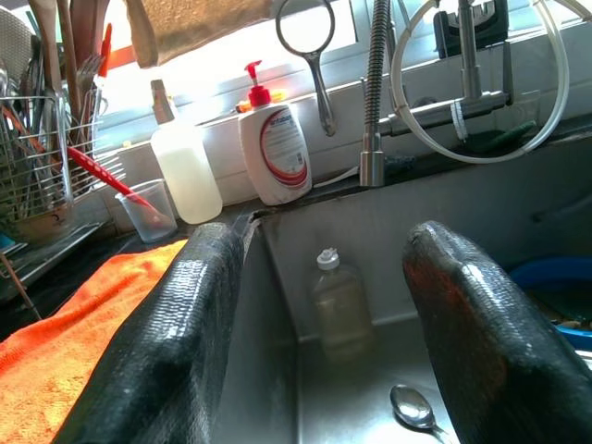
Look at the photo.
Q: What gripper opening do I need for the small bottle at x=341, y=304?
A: 7.5 cm
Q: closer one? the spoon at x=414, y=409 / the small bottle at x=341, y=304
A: the spoon
